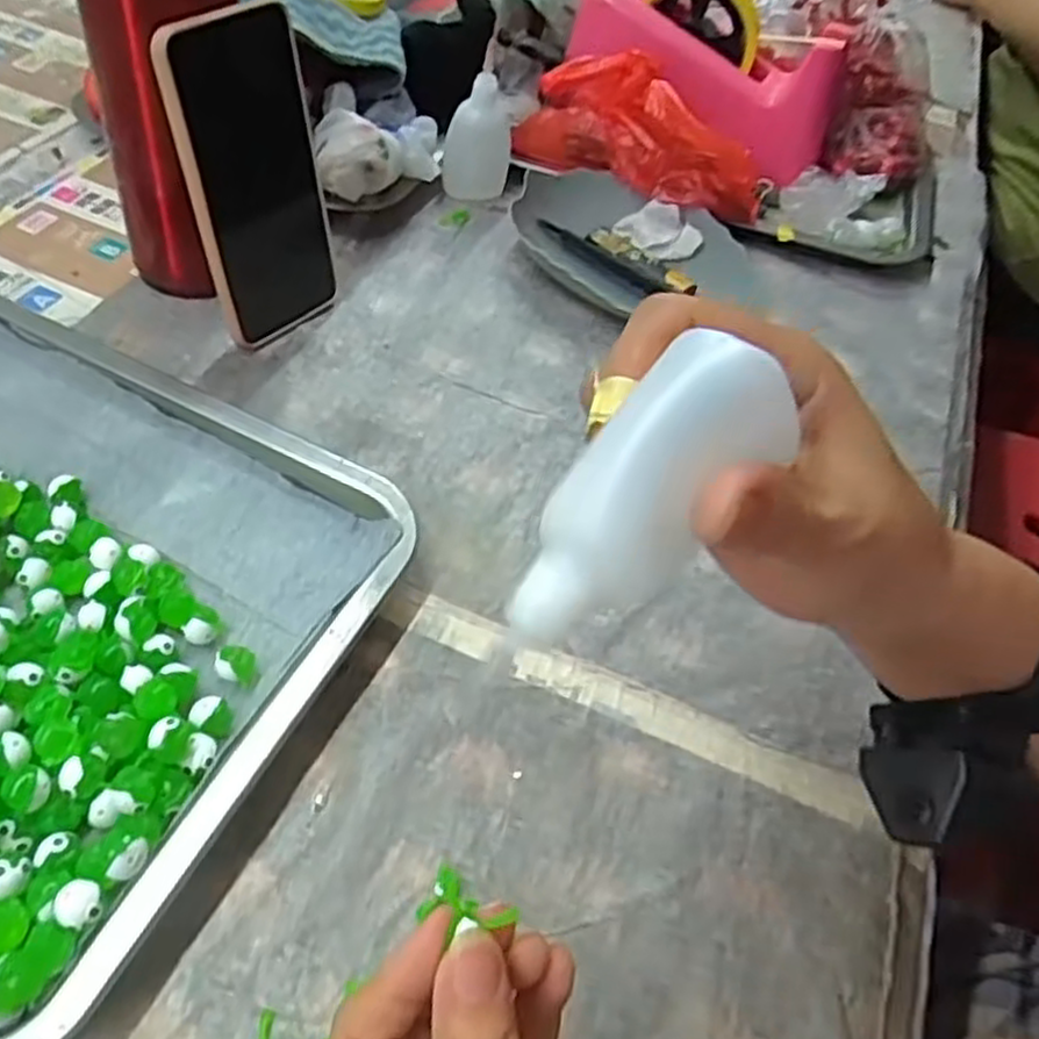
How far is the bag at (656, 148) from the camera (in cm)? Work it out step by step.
Opposite edges: (517, 125), (763, 202)
Actual size ≈ 17.3 cm
Size in pixels = √((763 - 517)² + (202 - 125)²) = 258 px
Focal length ≈ 850 px
Distance = focal length × actual size / size in pixels = 850 × 17.3 / 258 = 57.0 cm
